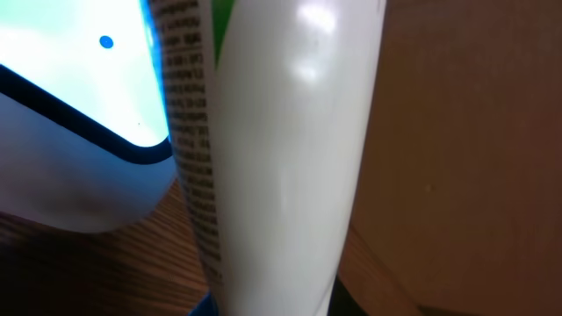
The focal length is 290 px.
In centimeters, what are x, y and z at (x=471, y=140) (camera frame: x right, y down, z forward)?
(16.3, -1.4, 23.8)

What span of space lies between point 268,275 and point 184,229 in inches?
4.99

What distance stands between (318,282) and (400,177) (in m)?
0.265

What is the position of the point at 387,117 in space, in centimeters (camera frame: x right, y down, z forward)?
(9.5, -3.5, 24.9)

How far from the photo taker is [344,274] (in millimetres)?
358

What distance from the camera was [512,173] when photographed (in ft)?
0.833

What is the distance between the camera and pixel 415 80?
0.212 meters

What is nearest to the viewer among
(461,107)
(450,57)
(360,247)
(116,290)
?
(116,290)

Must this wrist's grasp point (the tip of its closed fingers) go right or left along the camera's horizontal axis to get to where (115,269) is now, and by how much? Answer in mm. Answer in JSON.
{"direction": "left", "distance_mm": 82}

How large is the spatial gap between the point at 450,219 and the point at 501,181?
0.084 metres

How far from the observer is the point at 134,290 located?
147 millimetres

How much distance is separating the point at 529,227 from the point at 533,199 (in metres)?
0.057

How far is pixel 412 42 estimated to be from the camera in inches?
7.55

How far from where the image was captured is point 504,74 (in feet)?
0.622

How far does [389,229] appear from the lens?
1.263ft

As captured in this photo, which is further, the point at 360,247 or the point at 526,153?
the point at 360,247

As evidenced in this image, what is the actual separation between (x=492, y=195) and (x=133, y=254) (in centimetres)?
32.1

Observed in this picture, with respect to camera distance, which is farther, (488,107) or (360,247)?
(360,247)

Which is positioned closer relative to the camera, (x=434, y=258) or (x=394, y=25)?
(x=394, y=25)

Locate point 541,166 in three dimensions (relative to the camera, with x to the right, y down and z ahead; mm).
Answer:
(223, 8, 239)

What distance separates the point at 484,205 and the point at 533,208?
4.1 cm

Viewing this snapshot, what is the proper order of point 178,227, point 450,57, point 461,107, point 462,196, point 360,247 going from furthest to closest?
point 360,247 → point 462,196 → point 461,107 → point 450,57 → point 178,227

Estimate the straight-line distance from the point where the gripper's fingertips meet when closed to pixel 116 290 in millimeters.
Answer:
98

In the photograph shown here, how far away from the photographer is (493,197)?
0.284 meters

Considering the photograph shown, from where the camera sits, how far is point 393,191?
12.79 inches

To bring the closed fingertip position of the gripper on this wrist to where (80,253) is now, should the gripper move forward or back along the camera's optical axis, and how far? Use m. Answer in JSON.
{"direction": "forward", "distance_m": 0.037}

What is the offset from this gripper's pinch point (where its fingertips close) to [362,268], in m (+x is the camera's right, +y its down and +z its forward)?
(0.118, 0.122, 0.304)
